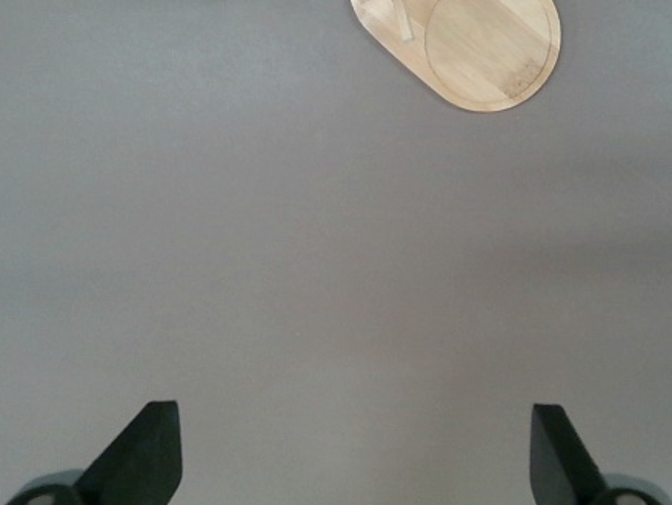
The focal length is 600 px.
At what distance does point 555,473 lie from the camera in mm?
126

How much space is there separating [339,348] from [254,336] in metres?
0.093

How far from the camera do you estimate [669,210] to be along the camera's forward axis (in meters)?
0.569

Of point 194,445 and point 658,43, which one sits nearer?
point 658,43

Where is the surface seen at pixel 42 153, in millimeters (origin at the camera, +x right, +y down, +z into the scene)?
(-306, -105, 646)

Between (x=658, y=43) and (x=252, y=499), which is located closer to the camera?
(x=658, y=43)

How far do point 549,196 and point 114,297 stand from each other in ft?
1.562

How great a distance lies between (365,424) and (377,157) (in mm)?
296

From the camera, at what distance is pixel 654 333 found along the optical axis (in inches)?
23.72

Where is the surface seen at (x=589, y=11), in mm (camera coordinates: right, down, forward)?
(242, -229, 534)

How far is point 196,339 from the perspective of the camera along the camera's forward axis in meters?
0.676

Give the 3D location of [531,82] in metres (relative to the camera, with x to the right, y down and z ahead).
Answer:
(0.187, -0.163, 0.548)

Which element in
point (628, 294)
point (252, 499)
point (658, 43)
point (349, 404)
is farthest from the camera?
point (252, 499)

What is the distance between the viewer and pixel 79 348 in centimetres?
69.8

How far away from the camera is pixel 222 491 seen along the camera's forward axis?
28.39 inches

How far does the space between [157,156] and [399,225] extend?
25.9 centimetres

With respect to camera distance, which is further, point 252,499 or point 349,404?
point 252,499

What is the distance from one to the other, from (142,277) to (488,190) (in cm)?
38.0

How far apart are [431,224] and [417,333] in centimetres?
12.0

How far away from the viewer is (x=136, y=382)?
0.700 m

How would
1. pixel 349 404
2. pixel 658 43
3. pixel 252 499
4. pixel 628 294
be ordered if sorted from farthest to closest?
pixel 252 499 > pixel 349 404 > pixel 628 294 > pixel 658 43

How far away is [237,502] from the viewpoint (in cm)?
72.2

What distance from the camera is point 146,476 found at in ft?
0.457
